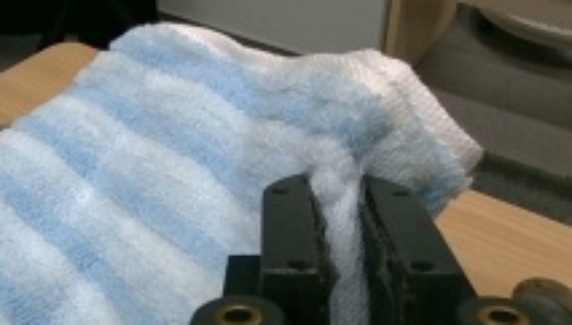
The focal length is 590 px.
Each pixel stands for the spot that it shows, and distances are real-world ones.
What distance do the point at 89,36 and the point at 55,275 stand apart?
1.58m

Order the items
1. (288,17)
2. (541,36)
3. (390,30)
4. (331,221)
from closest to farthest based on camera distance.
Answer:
(331,221), (390,30), (288,17), (541,36)

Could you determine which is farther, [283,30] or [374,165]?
[283,30]

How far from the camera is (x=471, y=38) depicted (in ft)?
6.11

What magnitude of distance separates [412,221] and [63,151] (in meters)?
0.10

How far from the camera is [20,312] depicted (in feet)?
0.37

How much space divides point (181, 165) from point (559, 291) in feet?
1.12

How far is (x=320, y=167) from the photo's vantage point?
11.3cm

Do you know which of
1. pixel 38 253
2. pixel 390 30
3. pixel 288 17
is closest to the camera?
pixel 38 253

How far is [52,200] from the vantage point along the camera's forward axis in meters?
0.14

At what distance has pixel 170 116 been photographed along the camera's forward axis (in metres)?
0.16

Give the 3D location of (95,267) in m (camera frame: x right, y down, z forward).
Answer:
(-0.040, 0.022, 0.122)

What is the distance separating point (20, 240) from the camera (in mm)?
127

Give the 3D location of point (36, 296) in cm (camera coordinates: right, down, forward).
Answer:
(-5.0, 2.7, 11.5)

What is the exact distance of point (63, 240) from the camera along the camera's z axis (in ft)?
0.42

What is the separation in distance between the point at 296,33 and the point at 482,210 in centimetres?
122.4

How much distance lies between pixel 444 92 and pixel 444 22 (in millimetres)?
327

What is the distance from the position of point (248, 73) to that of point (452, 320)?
0.10 metres

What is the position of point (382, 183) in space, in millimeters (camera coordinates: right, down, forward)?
(18, 4, 106)

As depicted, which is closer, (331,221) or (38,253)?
(331,221)

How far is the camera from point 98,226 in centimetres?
13.2

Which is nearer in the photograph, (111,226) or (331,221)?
(331,221)

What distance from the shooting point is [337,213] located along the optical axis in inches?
3.98
